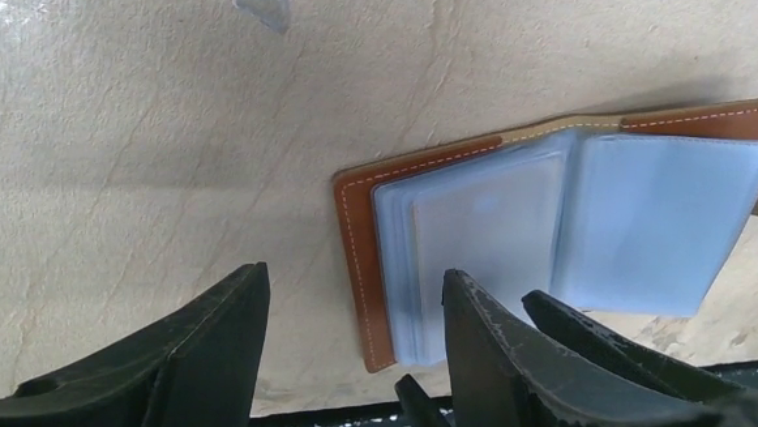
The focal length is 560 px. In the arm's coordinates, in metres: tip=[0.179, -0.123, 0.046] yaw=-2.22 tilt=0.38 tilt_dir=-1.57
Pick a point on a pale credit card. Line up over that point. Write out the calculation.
Pale credit card: pixel (482, 227)
Going straight down, the gripper lands at: (320, 193)
Error right in the picture ~ 0.053 m
Error up in the picture ~ -0.016 m
Picture right, in the arm's axes = (cos(yaw), sin(yaw)) = (cos(-2.22), sin(-2.22)) = (-0.605, -0.797)
Picture up, in the arm's axes = (-sin(yaw), cos(yaw)) = (0.797, -0.605)
Move = error right * picture right + error up * picture up = 0.053 * (-0.605, -0.797) + (-0.016) * (0.797, -0.605) = (-0.045, -0.033) m
Goal = tip + move = (0.179, -0.123) + (-0.045, -0.033) = (0.134, -0.156) m
Length of the move = sqrt((-0.045)**2 + (-0.033)**2) = 0.056 m
Lined up before moving (within 0.02 m)? 0.056 >= 0.02, so no
